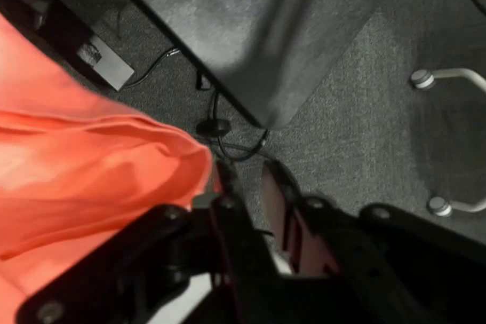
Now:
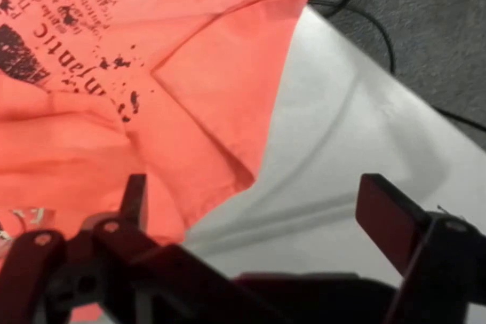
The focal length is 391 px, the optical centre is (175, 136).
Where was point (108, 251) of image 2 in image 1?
on the gripper
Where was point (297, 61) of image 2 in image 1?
hidden
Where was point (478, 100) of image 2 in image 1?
hidden
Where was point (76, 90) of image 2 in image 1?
out of view
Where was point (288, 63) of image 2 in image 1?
hidden
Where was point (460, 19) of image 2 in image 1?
[357, 171]
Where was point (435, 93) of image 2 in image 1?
hidden
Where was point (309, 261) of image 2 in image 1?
out of view
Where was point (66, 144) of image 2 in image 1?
out of view
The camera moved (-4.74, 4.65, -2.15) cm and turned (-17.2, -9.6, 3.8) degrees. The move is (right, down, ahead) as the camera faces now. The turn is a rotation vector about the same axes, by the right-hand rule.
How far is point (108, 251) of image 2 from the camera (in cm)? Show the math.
In image 1: it moves with the camera, so can't triangulate
Depth by eye ≈ 10.6 cm
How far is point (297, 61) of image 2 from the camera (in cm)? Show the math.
In image 1: hidden, so can't triangulate
Depth by eye ≈ 32.9 cm
